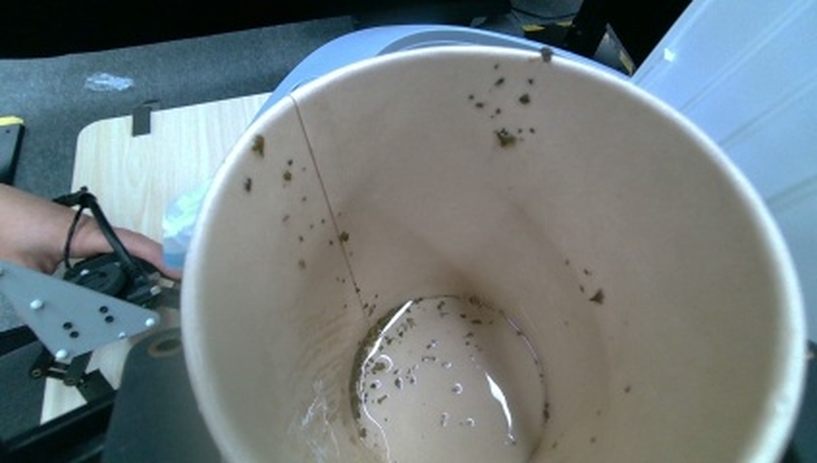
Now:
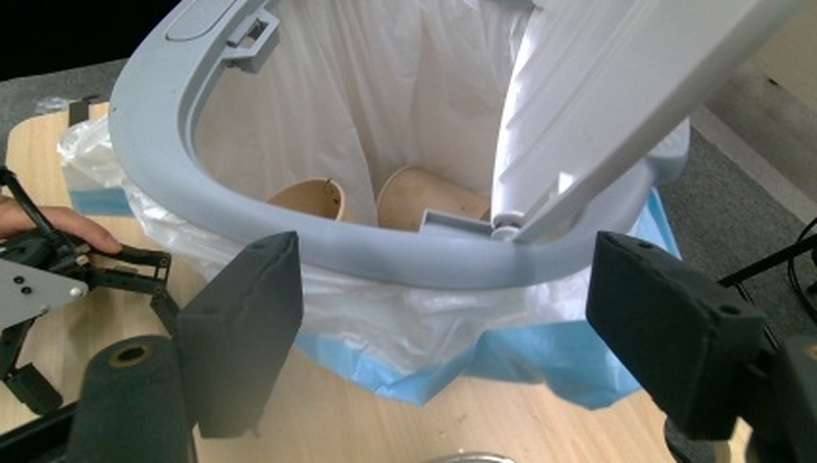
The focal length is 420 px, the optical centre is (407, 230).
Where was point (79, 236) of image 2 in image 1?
[151, 262]
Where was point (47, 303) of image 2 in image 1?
[125, 331]
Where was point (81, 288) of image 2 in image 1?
[155, 319]
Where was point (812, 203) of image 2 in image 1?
out of view
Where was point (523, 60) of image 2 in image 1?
hidden
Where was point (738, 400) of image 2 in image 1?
on the gripper
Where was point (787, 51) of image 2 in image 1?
out of view
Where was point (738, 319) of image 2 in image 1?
on the gripper
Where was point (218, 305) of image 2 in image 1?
on the gripper
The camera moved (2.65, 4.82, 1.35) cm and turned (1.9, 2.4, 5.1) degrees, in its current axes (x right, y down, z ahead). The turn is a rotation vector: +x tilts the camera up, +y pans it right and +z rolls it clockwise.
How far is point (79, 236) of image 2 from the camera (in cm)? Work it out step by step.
Match in image 1: (151, 262)
Lens distortion: small
Without the rotation = (151, 262) rotated by (-1.9, -2.4, -5.1) degrees = (130, 301)
Shift in y = 301 - 236 = 65 px
Pixels from centre = 301 - 230 = 71 px
Depth = (focal length * move down - pixels from centre * move ahead) / shift = (420 * 4.82 - 71 * 1.35) / 65 = (2024.4 - 95.85) / 65 = 1928.55 / 65 = 29.7 cm
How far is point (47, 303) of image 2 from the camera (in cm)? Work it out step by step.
Match in image 1: (125, 331)
Lens distortion: small
Without the rotation = (125, 331) rotated by (-1.9, -2.4, -5.1) degrees = (107, 376)
Shift in y = 376 - 303 = 73 px
Pixels from centre = 376 - 230 = 146 px
Depth = (focal length * move down - pixels from centre * move ahead) / shift = (420 * 4.82 - 146 * 1.35) / 73 = (2024.4 - 197.1) / 73 = 1827.3 / 73 = 25.0 cm
